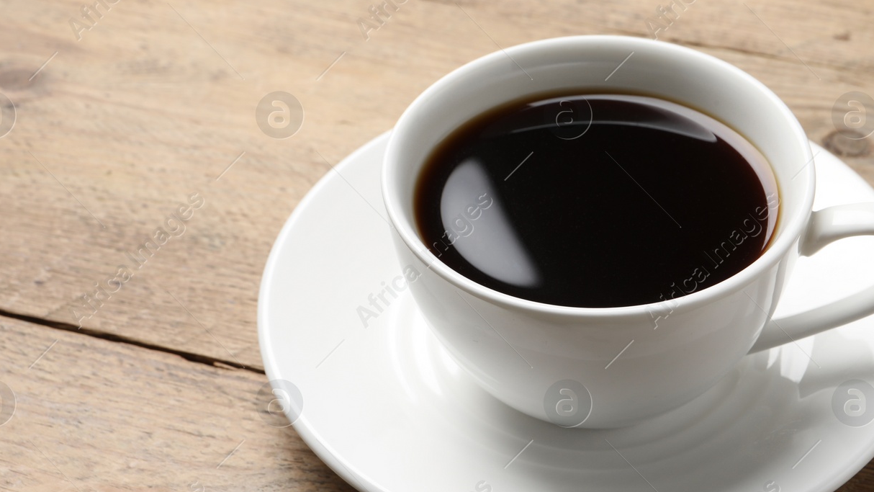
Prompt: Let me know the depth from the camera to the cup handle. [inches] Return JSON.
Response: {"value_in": 12}

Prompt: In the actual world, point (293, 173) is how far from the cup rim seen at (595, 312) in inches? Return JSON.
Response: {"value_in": 6}

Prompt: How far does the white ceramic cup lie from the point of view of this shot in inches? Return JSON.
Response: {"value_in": 11}

